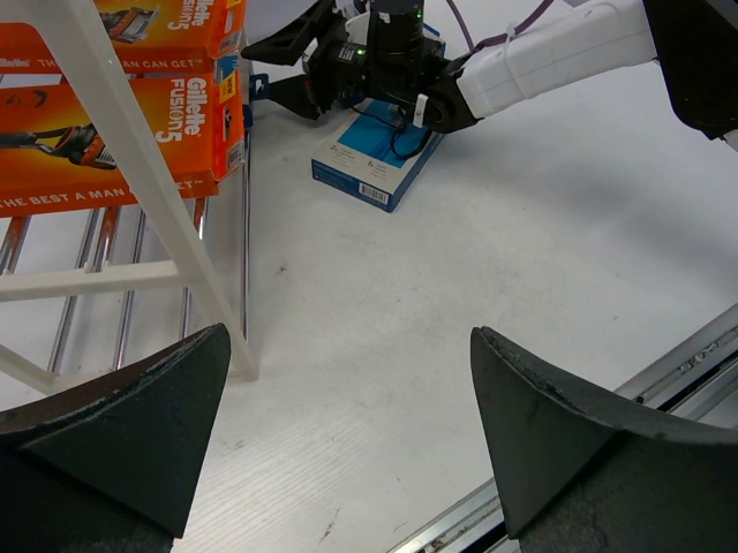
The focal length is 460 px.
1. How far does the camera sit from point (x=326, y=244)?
Around 52.1 centimeters
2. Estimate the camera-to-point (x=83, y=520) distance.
Around 7.3 centimeters
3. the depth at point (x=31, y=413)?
Around 7.6 centimeters
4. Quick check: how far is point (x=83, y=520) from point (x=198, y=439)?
Around 4.9 centimeters
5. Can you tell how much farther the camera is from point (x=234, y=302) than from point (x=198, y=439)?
Around 35.5 centimeters
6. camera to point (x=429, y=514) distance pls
Around 38.0 centimeters
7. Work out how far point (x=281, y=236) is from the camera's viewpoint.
Around 52.4 centimeters
